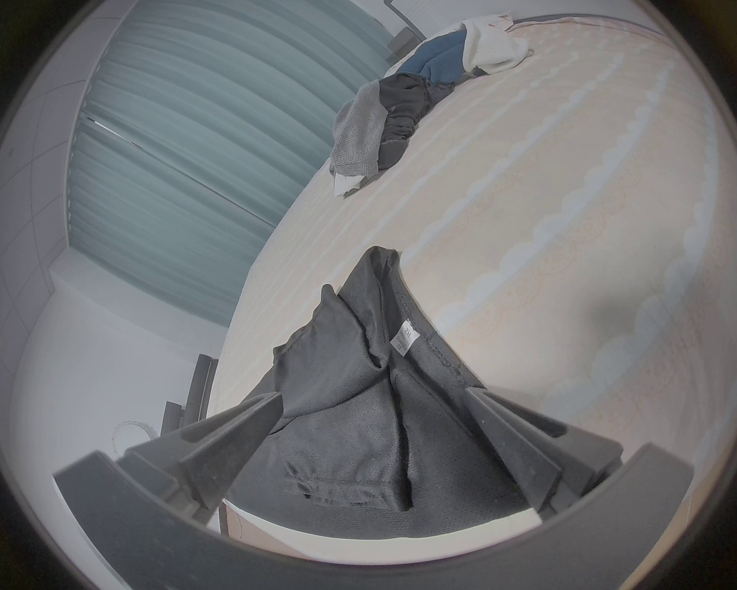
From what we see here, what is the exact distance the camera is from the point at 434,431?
0.090m

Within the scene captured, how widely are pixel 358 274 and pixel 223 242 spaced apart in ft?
6.324

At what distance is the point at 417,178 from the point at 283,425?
1.083ft

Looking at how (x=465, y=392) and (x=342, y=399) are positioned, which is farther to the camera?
(x=342, y=399)

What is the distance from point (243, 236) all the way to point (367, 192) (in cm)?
168.8

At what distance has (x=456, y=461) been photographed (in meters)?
0.074

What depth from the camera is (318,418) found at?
156mm

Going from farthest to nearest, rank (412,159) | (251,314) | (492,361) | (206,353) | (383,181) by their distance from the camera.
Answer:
(206,353) → (251,314) → (383,181) → (412,159) → (492,361)

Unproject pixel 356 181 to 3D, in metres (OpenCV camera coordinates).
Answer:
(-0.021, -0.198, 0.316)

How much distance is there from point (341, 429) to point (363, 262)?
0.144 m

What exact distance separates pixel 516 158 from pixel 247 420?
0.809 feet

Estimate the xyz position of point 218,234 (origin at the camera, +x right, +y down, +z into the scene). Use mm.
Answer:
(-1331, -538, 1473)

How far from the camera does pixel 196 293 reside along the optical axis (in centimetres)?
180.5

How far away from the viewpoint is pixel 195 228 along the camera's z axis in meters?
1.362

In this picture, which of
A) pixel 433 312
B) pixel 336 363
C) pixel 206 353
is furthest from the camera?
pixel 206 353

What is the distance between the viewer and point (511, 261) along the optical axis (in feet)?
0.346

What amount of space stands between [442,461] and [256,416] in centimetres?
9.0

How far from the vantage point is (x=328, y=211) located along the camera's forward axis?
0.426 meters

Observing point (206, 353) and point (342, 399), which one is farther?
point (206, 353)

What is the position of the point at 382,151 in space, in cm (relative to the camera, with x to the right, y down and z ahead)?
(2.3, -22.9, 27.5)

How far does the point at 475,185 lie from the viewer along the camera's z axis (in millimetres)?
149

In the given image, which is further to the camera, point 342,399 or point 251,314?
point 251,314

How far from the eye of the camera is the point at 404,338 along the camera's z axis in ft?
0.466
